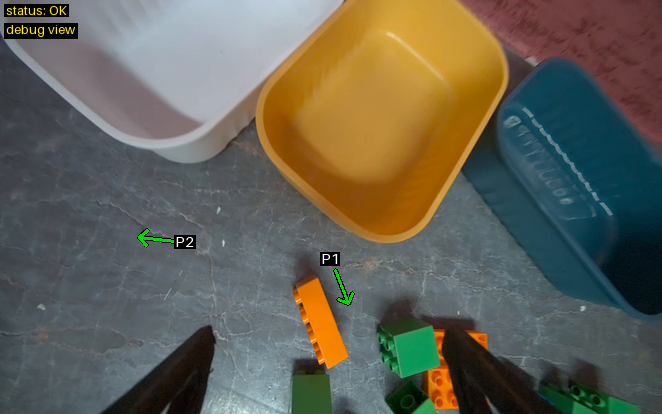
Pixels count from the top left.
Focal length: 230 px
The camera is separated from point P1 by nine inches.
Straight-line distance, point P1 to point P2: eight inches.
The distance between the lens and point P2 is eight inches.
